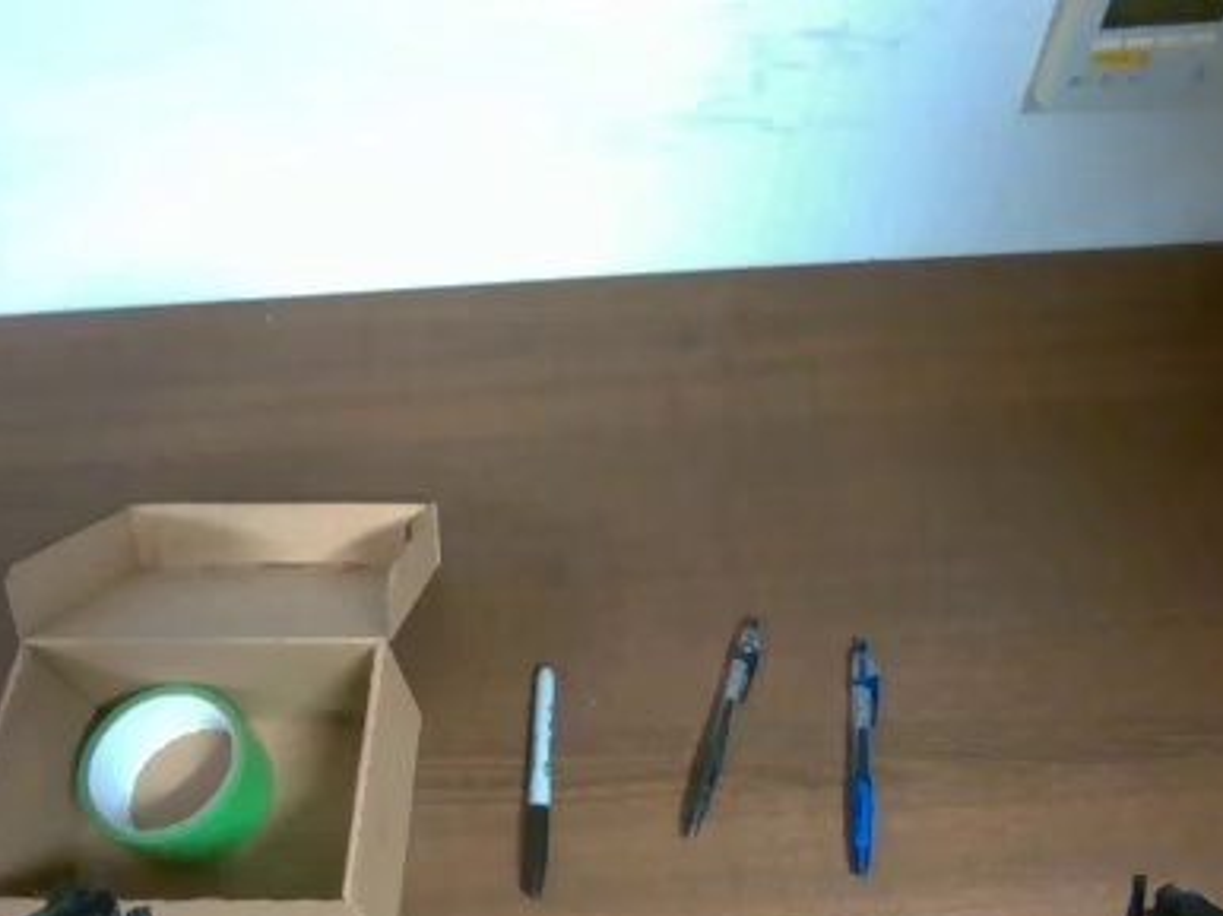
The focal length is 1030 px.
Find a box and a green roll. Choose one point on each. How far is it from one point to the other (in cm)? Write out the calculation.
Box: pixel (242, 600), depth ≈ 59.0 cm
Green roll: pixel (163, 714), depth ≈ 57.9 cm
Difference in the image plane ≈ 7.6 cm
Depth difference = 59.0 − 57.9 = 1.1 cm
Straight-line distance = √(difference in the image plane² + depth difference²) = √(7.6² + 1.1²) = 7.7 cm
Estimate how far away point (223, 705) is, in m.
0.560
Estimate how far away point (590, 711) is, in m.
0.617
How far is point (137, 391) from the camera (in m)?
0.749
